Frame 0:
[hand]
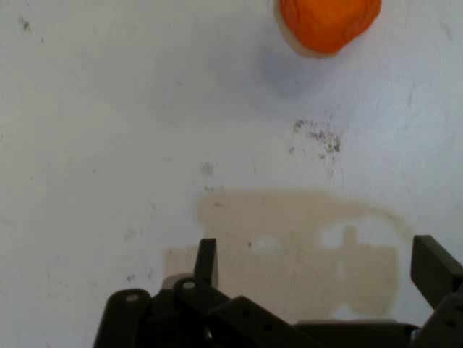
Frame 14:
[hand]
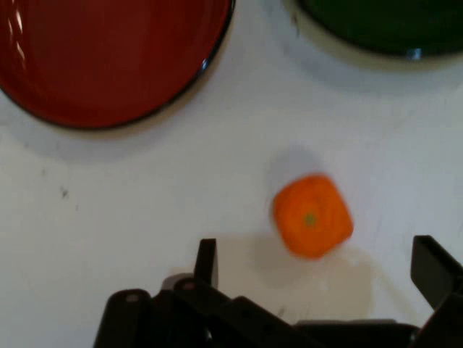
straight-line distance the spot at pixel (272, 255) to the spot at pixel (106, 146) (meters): 0.179
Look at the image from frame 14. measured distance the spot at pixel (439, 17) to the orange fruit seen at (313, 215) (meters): 0.196
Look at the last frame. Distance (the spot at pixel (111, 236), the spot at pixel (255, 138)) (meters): 0.154
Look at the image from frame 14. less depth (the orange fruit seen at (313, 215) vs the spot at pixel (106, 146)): orange fruit seen at (313, 215)
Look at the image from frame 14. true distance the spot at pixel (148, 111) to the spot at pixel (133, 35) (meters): 0.083
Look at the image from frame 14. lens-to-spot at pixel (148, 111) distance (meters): 0.370
